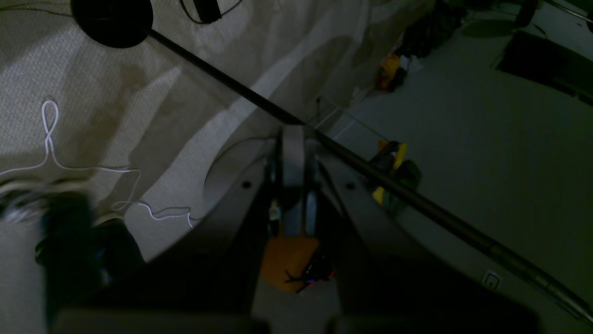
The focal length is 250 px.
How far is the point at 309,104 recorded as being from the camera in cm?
172.7

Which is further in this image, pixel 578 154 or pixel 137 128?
pixel 578 154

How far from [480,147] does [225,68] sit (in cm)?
192.9

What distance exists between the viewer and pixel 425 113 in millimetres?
2166

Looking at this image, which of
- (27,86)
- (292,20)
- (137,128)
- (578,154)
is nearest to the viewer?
(27,86)

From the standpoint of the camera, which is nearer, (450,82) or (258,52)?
(258,52)

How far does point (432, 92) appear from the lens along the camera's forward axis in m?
2.248

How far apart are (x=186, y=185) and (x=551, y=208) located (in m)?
2.296

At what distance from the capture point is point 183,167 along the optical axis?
4.041 ft

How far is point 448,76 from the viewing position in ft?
7.527

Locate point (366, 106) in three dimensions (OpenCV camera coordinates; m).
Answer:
(0.630, -0.556, 2.313)

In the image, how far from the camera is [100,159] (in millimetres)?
926

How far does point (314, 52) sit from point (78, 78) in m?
1.145

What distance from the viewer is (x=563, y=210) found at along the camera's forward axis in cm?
164.5

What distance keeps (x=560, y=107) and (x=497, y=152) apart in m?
0.686

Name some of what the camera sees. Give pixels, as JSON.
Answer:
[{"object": "dark pole", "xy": [417, 204]}]

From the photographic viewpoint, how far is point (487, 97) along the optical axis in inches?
83.79

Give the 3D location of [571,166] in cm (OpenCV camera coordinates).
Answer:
(194.2, -0.9, 176.4)
